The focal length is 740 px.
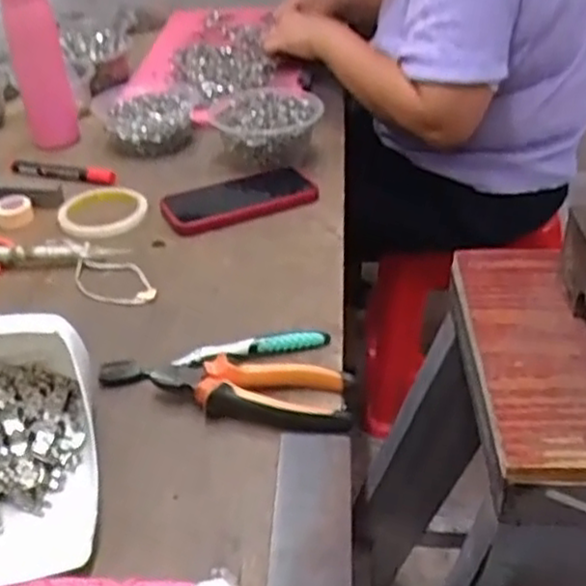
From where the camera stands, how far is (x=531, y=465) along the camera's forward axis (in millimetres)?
554

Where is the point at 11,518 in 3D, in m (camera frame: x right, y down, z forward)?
(-0.180, 0.144, 0.467)

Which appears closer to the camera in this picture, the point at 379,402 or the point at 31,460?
the point at 31,460

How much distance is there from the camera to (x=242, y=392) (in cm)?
53.8

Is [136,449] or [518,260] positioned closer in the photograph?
[136,449]

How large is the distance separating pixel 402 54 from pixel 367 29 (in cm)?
29.5

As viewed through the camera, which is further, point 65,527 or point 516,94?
point 516,94

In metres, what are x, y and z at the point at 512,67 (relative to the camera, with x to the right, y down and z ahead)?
(0.298, -0.308, 1.017)

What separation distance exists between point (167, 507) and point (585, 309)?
41.0 cm

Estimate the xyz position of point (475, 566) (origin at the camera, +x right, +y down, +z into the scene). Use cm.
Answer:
(15.1, 22.7, 62.3)

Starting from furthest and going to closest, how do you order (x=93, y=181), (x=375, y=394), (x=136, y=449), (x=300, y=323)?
(x=375, y=394) → (x=93, y=181) → (x=300, y=323) → (x=136, y=449)

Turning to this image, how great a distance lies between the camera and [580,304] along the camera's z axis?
2.216ft

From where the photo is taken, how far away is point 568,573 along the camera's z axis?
2.010 feet

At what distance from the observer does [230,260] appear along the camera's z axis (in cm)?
72.8

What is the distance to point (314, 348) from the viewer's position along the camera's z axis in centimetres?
61.2

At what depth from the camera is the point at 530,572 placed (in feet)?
2.01

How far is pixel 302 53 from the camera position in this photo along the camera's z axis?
3.721 ft

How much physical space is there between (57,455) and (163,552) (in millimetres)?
104

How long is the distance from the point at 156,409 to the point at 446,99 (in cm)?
67.0

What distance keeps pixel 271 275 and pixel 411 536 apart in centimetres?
53.4

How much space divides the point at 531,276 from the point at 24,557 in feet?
1.75

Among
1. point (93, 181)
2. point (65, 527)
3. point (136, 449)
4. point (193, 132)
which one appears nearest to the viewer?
point (65, 527)

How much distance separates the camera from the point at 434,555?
1.18 metres
